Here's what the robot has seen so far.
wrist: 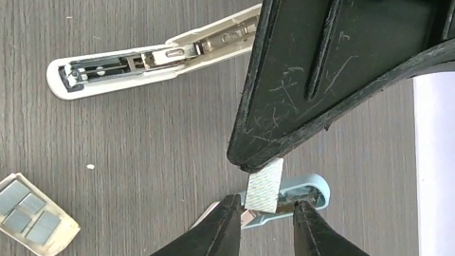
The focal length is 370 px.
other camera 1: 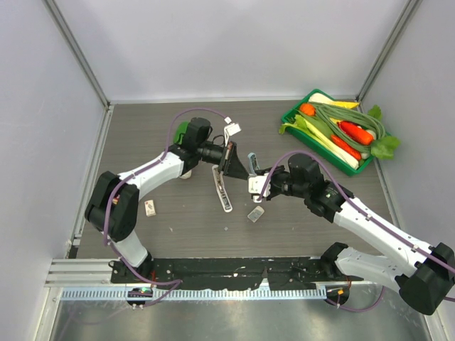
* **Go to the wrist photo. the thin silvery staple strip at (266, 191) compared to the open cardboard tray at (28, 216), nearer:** The thin silvery staple strip
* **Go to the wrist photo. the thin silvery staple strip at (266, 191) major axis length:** 0.7 inches
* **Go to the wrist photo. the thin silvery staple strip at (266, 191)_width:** 0.5 inches
